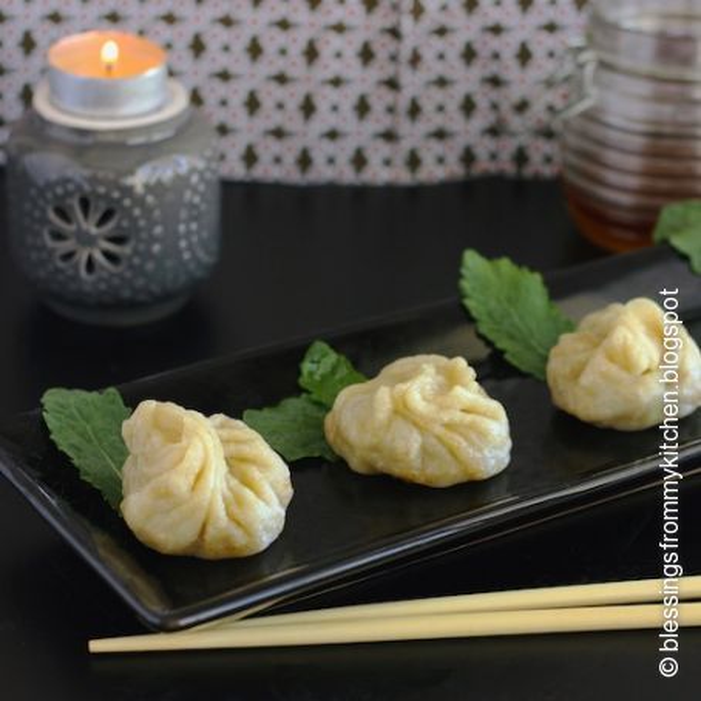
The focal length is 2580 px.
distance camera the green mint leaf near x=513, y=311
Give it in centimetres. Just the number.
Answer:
75.7
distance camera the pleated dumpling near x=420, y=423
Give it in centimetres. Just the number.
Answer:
68.2
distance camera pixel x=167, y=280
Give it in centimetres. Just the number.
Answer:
78.5
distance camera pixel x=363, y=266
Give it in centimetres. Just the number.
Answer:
84.9
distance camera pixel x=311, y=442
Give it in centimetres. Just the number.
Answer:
69.7
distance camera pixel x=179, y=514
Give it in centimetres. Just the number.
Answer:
64.3
